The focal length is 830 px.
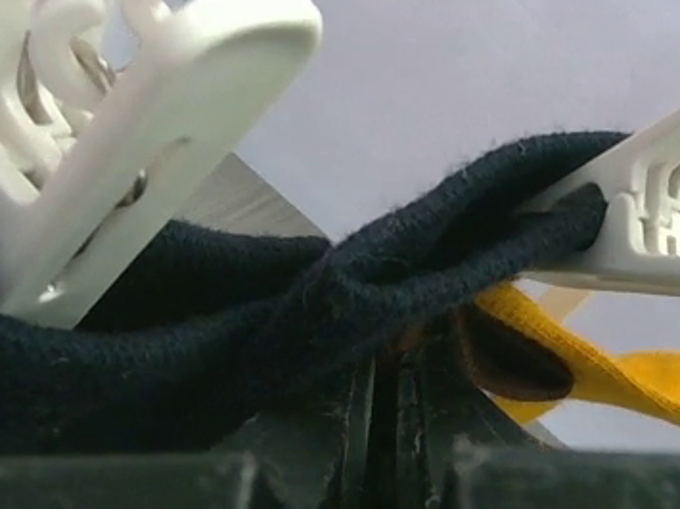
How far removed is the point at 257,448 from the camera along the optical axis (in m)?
0.083

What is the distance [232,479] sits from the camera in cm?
3.7

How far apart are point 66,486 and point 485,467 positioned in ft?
0.057

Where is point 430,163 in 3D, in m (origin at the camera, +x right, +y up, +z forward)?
(0.083, 0.083, 0.749)

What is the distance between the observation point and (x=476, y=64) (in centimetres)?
70.2

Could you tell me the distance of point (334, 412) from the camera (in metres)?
0.094

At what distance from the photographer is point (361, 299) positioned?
10.0 centimetres

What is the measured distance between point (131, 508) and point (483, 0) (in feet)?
2.288

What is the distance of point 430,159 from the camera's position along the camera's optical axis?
748mm

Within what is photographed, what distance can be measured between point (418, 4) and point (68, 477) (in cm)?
71.3

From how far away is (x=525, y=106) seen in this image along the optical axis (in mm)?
696

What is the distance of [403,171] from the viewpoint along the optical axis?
762mm

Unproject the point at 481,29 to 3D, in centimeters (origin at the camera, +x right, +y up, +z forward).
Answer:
(12.1, 19.1, 69.1)

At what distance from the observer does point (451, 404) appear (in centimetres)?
9.5

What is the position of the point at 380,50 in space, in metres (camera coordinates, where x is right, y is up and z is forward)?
(0.037, 0.183, 0.735)

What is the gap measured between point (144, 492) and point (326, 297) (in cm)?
6.8
